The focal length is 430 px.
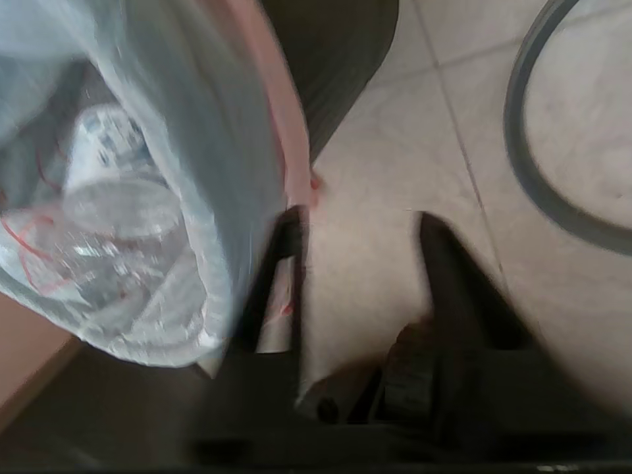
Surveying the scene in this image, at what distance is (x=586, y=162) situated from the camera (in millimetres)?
332

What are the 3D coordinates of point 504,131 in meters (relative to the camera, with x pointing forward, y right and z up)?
(0.341, 0.154, 0.086)

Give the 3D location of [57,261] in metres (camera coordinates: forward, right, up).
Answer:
(0.255, -0.154, -0.014)

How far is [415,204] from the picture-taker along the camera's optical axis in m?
0.430

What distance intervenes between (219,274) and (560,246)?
36.1 cm

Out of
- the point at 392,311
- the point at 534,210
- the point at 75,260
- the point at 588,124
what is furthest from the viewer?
the point at 392,311

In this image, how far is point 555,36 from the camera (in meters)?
0.289

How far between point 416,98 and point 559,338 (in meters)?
0.313

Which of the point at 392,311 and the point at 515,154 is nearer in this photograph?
the point at 515,154

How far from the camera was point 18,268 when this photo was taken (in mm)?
266

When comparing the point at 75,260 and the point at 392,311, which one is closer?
the point at 75,260

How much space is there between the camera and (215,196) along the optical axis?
0.126 m

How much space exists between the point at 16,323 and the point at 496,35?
690mm

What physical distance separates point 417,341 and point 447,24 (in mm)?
326

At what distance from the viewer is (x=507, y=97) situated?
32.4 centimetres

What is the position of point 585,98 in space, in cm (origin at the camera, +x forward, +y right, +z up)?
(30.5, 19.9, 10.2)

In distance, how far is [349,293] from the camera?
0.571 metres

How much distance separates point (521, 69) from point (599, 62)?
0.050 meters

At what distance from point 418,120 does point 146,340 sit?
28.1 cm

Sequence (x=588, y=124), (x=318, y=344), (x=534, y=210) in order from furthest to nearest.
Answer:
(x=318, y=344) > (x=534, y=210) > (x=588, y=124)

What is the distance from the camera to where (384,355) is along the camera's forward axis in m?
0.631

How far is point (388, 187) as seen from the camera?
43.1 centimetres

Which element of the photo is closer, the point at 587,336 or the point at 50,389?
the point at 587,336
